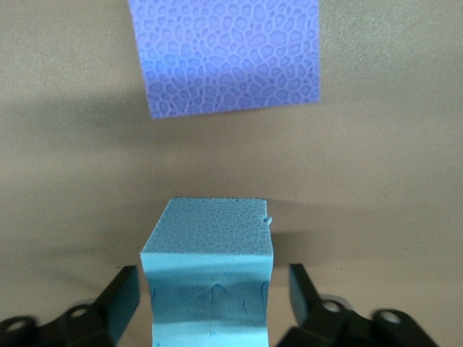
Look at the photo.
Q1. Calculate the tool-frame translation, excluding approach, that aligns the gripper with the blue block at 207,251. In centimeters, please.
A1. Left: 0.1 cm, up: 3.0 cm

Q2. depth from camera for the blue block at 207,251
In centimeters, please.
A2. 12.4 cm

